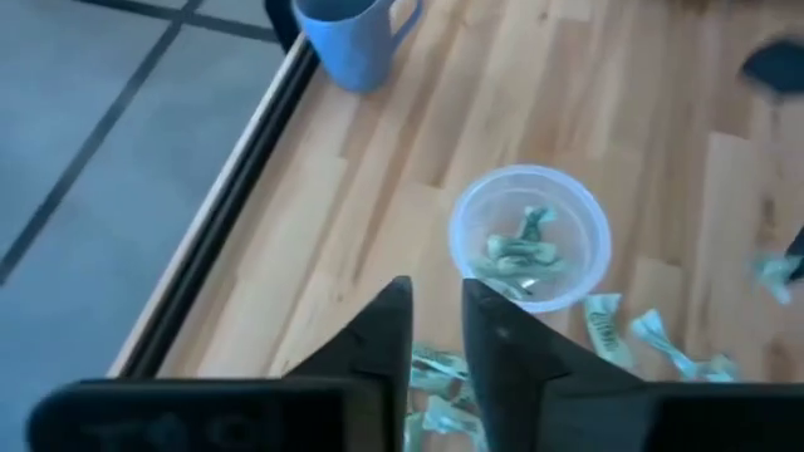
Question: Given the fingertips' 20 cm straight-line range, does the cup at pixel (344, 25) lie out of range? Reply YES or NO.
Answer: YES

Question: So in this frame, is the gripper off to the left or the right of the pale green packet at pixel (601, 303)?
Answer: left

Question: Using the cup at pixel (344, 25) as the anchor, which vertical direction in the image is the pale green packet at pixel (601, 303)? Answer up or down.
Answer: down

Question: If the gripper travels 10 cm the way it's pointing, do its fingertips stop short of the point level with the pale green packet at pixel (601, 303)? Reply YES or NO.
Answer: YES

